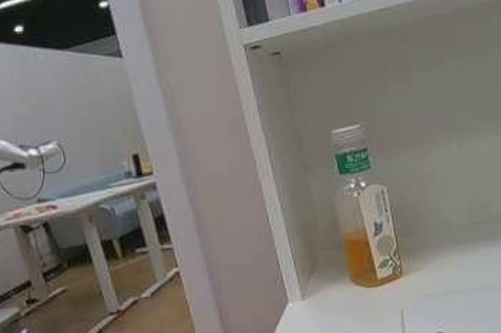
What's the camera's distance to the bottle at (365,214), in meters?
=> Somewhere near 0.674 m.
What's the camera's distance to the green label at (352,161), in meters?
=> Somewhere near 0.678 m.
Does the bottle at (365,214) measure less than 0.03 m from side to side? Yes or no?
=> No.
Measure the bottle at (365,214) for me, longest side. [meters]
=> I'd put the bottle at (365,214) at 0.196 m.
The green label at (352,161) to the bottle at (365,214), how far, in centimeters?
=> Looks like 6.5 cm.
